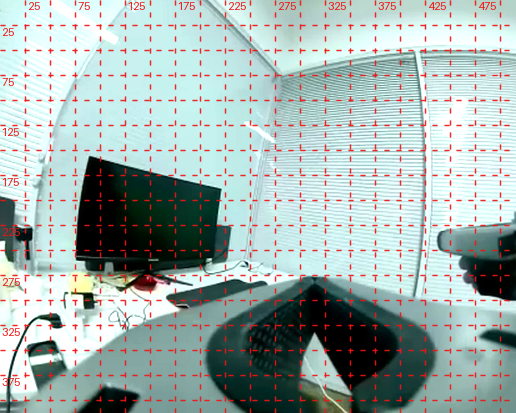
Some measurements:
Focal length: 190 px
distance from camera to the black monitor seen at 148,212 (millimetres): 785
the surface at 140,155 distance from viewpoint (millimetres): 875
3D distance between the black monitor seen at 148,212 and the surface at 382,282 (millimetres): 1208
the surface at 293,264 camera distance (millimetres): 1251
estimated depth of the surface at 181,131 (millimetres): 1012
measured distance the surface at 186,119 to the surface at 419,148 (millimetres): 1363
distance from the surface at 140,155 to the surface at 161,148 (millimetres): 115
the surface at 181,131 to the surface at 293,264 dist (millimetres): 1078
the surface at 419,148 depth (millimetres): 782
